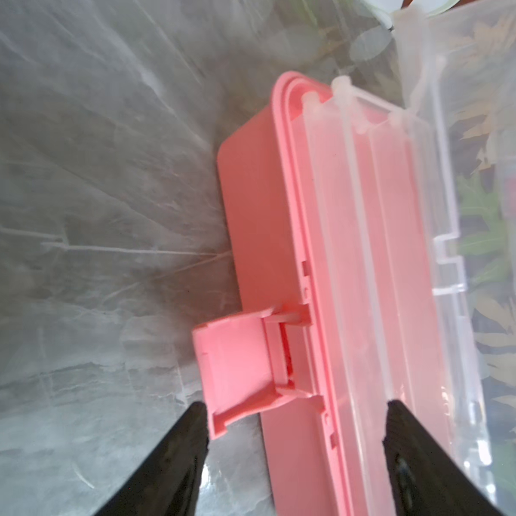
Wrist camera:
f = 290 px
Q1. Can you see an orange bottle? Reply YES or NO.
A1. NO

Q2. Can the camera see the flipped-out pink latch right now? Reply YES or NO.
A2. YES

